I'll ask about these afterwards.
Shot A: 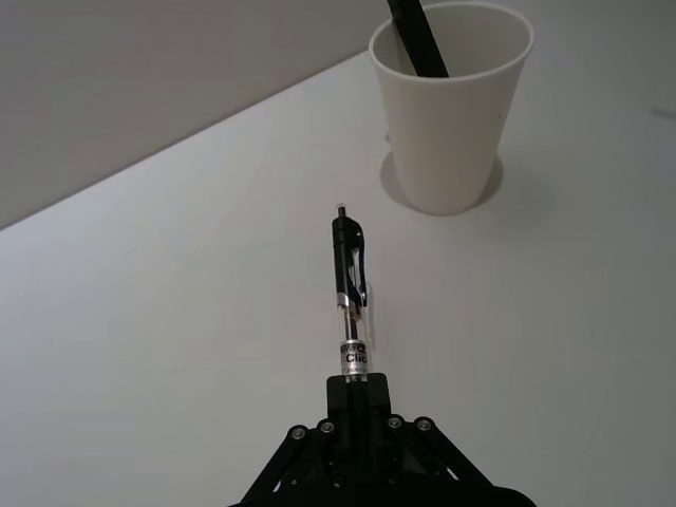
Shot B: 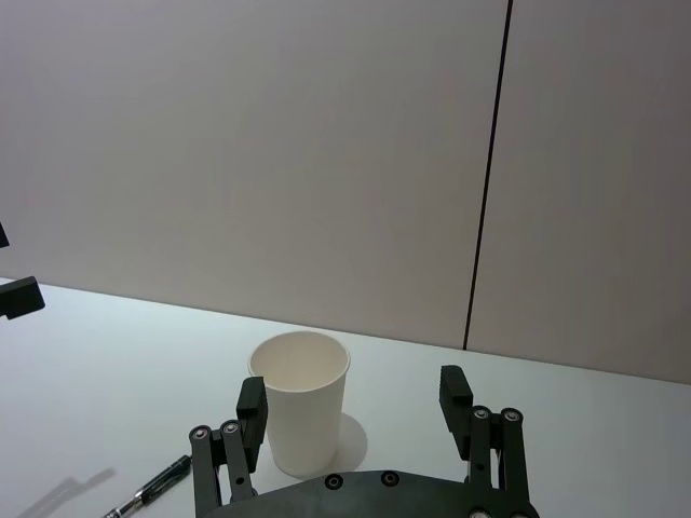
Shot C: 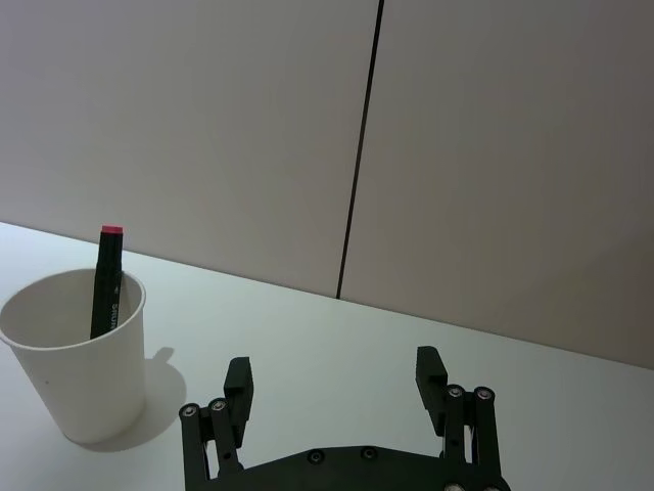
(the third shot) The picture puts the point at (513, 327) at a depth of 464 millimetres.
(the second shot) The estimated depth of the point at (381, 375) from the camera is 530 millimetres.
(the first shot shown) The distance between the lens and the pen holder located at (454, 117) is 227 millimetres.
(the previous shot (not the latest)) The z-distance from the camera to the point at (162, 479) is 385 millimetres.
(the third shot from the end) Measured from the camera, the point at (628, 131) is 331 millimetres away.
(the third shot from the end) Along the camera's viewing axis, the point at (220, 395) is 235 millimetres out.
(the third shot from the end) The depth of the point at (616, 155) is 316 millimetres.
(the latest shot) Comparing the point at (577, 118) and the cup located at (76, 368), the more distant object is the point at (577, 118).
